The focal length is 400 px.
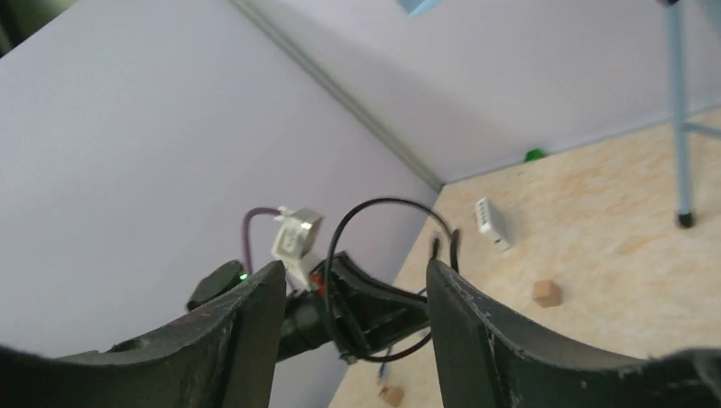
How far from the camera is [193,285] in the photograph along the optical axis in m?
0.835

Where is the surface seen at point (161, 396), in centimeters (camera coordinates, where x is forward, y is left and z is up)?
(5.6, 2.8, -2.8)

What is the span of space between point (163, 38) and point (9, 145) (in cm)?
36.5

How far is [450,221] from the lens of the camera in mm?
992

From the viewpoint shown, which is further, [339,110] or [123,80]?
[339,110]

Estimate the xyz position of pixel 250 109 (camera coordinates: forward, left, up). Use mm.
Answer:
(954, 262, 225)

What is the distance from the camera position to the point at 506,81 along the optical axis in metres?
0.797

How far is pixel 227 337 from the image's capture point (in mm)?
83

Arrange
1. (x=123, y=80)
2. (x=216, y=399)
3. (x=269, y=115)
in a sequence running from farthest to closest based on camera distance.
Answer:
(x=269, y=115), (x=123, y=80), (x=216, y=399)

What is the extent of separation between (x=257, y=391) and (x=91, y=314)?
813 mm

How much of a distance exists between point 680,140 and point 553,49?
12.66 inches

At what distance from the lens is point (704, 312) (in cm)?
43.9

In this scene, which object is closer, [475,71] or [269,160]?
[475,71]

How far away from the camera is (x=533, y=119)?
0.838m

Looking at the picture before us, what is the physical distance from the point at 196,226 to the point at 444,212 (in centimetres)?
60.4

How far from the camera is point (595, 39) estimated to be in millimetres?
648

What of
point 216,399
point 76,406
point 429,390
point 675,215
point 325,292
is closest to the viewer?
point 76,406

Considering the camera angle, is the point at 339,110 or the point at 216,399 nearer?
the point at 216,399

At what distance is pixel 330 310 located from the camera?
1.220 feet

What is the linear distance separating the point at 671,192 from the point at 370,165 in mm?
688

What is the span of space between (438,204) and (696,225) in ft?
2.083

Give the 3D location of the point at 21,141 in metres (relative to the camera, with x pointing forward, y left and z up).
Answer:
(0.729, 0.620, 0.114)

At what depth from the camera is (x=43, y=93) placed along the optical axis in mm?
756
